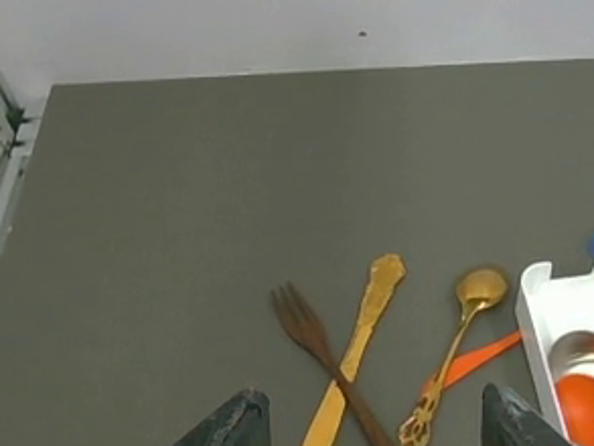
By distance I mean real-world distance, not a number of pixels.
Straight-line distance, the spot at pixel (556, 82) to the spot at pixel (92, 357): 18.0 inches.
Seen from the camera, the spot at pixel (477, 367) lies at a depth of 20.8 inches.
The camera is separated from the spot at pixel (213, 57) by 29.2 inches.
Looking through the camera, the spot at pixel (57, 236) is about 25.6 inches away.
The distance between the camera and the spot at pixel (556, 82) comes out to 27.7 inches.
